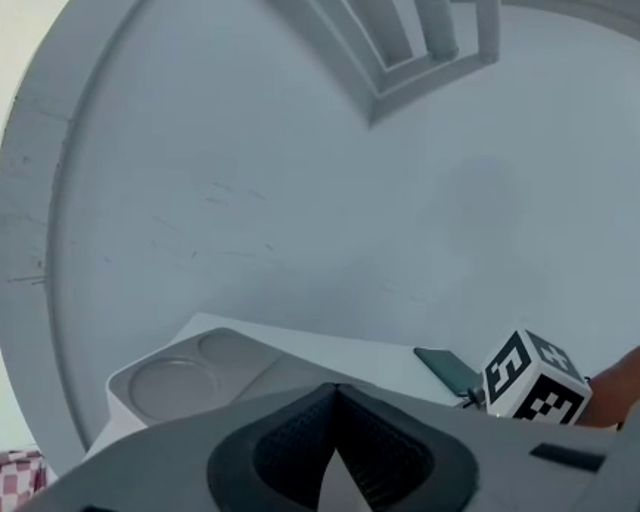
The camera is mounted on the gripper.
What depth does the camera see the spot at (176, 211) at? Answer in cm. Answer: 44.2cm from the camera.
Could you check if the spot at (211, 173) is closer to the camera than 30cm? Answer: Nope
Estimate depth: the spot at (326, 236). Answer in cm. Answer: About 92.4cm from the camera.
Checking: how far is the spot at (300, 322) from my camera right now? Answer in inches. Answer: 36.1in, roughly.
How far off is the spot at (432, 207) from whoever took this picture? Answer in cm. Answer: About 77.6cm from the camera.
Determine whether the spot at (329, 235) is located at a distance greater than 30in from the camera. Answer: Yep
